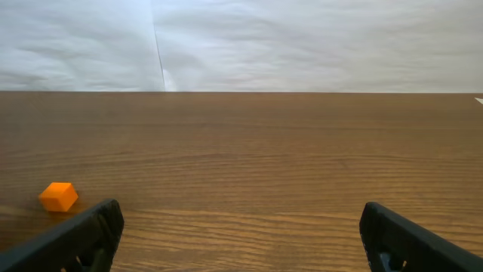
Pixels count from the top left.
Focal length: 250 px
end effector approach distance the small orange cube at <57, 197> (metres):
0.157
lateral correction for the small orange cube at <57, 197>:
left
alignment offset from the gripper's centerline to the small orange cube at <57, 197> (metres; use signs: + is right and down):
-0.231, 0.136
